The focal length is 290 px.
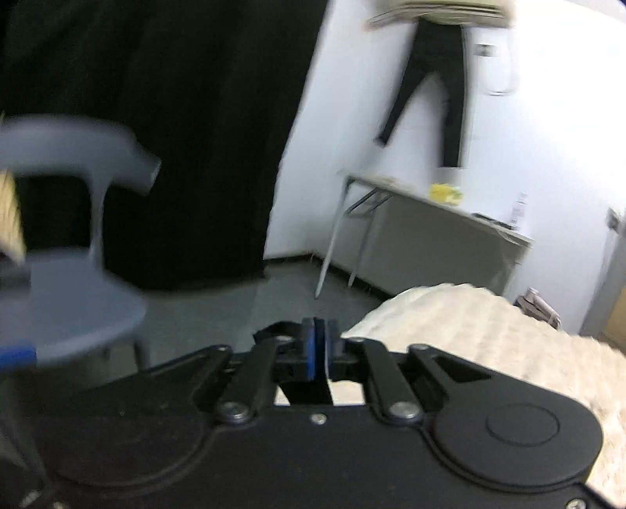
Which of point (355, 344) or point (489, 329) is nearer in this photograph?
point (355, 344)

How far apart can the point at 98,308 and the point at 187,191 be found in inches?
38.26

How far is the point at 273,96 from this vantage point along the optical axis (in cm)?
131.9

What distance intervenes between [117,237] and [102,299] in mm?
851

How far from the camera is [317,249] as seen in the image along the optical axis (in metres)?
2.232

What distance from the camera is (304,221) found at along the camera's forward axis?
2101 millimetres

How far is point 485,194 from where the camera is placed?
1389 millimetres

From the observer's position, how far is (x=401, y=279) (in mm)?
1804

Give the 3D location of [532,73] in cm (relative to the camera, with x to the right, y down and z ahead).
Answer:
(122.4, -108.4, 105.7)

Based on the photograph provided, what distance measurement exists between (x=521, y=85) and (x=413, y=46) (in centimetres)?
72.1

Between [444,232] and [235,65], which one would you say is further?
[444,232]

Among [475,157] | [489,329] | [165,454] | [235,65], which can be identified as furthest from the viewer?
[475,157]

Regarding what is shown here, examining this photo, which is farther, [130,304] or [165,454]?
[130,304]

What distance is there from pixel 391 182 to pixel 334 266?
0.825m

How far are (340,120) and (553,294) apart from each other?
1764mm

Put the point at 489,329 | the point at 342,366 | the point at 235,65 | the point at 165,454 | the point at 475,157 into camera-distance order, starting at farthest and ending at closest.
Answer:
the point at 475,157, the point at 235,65, the point at 489,329, the point at 342,366, the point at 165,454

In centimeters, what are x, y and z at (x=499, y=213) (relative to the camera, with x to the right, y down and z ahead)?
(97.3, -26.6, 134.9)

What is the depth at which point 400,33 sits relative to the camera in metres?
1.562

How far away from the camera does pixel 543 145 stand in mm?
1120

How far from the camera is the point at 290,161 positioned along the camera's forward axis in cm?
179.8

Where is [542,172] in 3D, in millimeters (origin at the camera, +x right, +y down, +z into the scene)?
(1180, -476, 1149)

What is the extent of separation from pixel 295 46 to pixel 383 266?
1.445m

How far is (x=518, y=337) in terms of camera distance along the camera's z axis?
1.861 feet
